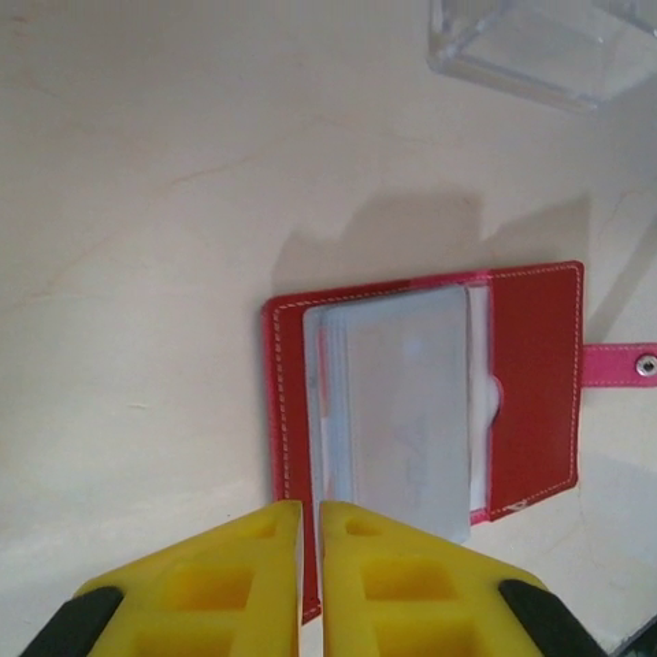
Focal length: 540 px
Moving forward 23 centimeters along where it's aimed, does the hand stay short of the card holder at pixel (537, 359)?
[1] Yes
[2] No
2
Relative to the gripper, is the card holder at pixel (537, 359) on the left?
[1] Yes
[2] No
2
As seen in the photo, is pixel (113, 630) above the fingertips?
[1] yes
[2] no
2
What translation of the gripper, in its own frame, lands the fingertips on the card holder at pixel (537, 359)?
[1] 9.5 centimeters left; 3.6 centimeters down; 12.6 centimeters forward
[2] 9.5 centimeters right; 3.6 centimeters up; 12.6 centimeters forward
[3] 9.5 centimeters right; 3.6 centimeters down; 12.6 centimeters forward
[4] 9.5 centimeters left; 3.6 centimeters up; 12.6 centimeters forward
3
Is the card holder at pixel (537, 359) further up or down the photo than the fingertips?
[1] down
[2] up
2
